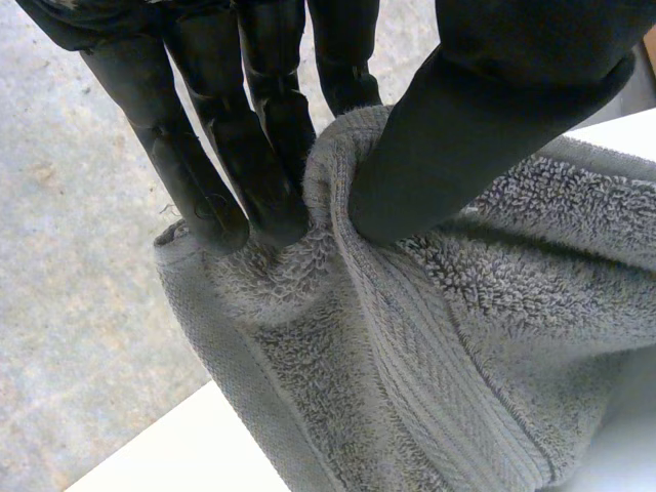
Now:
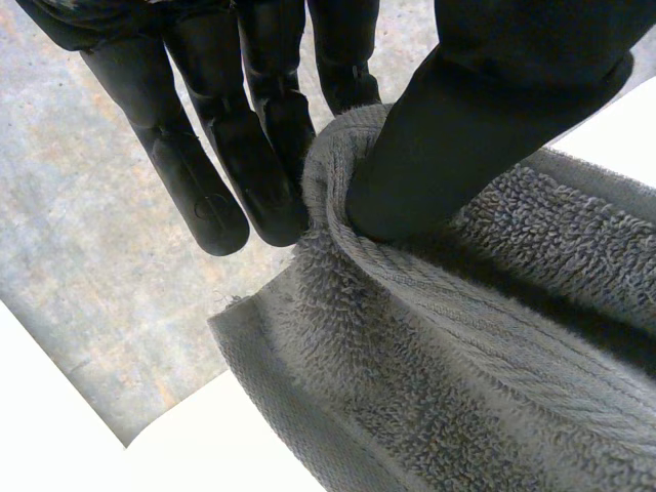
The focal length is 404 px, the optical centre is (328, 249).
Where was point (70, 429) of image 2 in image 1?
out of view
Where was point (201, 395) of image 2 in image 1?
[99, 472]
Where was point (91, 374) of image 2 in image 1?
out of view
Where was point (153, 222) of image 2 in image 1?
[48, 293]
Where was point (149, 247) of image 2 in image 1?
[43, 319]
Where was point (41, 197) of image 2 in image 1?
out of view
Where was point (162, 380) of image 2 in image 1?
[55, 460]
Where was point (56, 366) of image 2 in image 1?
out of view
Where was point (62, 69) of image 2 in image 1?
out of view
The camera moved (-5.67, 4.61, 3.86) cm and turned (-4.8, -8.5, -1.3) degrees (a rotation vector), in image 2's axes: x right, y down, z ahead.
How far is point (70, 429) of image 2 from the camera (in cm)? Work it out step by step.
Match in image 1: out of view, so can't triangulate
Depth by eye ≈ 52.7 cm
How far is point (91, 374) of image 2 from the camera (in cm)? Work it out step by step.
Match in image 1: out of view, so can't triangulate
Depth by eye ≈ 60.2 cm
